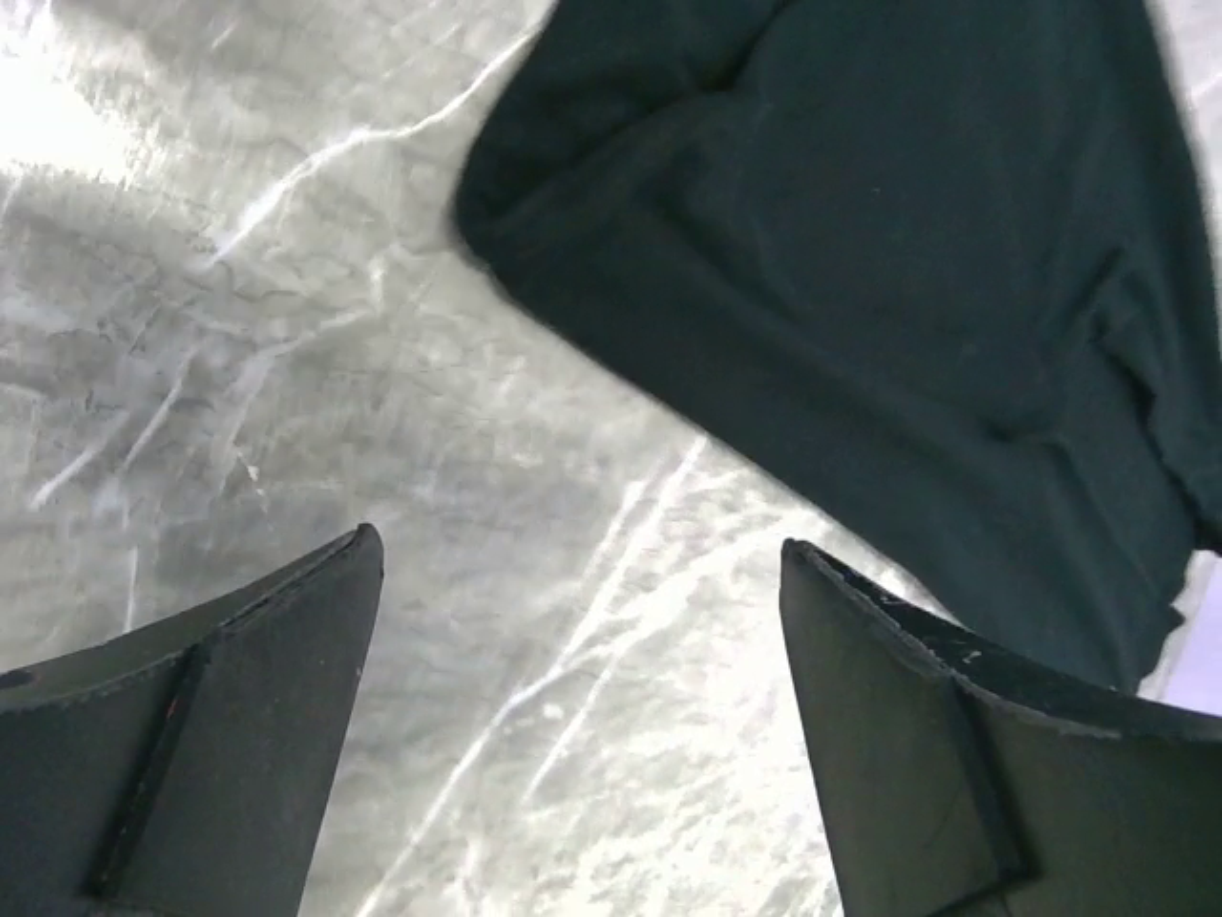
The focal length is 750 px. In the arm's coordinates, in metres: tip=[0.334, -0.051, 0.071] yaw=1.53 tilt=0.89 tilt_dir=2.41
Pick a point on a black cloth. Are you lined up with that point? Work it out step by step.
Black cloth: at (888, 237)
Going straight down, the gripper lands at: (448, 487)
Gap right in the image ≈ 0.168 m
Gap up in the image ≈ 0.068 m
Image right, in the arm's axes = (cos(yaw), sin(yaw)) = (cos(1.53), sin(1.53)) = (0.041, 0.999)
Image up, in the arm's axes = (-sin(yaw), cos(yaw)) = (-0.999, 0.041)
Move = gap right × image right + gap up × image up = 0.168 × (0.041, 0.999) + 0.068 × (-0.999, 0.041) = (-0.061, 0.171) m
Target = tip + move = (0.334, -0.051) + (-0.061, 0.171) = (0.273, 0.120) m
Distance to move = √((-0.061)² + 0.171²) = 0.182 m
Lined up (within 0.02 m)? 0.182 ≥ 0.02, so no
